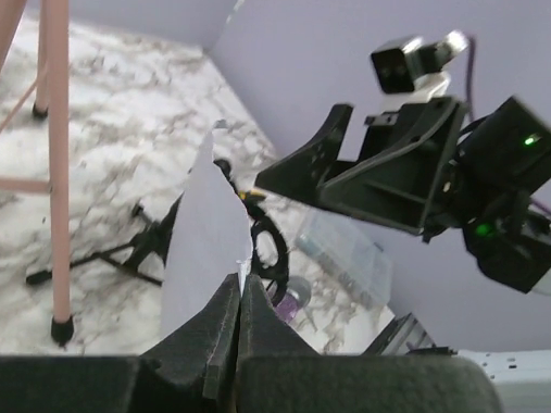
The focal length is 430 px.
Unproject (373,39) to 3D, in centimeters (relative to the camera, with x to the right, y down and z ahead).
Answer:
(18.1, -30.8, 80.9)

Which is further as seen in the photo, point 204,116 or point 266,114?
point 266,114

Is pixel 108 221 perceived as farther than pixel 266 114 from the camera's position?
No

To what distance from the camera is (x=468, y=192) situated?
39.2cm

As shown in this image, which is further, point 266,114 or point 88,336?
point 266,114

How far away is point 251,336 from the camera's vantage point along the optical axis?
0.289 ft

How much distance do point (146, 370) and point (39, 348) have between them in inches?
15.86

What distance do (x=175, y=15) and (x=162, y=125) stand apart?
301 mm

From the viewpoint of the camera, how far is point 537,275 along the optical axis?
15.57 inches

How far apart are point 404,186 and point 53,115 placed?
0.826ft

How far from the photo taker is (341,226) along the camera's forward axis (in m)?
0.813

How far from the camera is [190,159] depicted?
696mm

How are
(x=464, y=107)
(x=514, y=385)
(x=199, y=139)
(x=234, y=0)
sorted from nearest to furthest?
(x=464, y=107) → (x=514, y=385) → (x=199, y=139) → (x=234, y=0)

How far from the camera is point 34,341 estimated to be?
369 mm

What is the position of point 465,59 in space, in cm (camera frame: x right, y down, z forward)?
(31.8, -24.6, 73.3)

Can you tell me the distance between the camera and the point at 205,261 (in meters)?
0.152

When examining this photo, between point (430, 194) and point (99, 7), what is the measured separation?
0.687 meters

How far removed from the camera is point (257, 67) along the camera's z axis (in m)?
0.955

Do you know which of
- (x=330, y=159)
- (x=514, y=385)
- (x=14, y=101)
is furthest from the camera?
(x=14, y=101)

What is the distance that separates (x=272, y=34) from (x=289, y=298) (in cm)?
59.9

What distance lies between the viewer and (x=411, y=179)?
0.311 metres

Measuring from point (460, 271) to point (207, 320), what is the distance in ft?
2.592

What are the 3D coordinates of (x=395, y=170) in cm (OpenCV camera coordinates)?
(8.4, -2.5, 30.4)
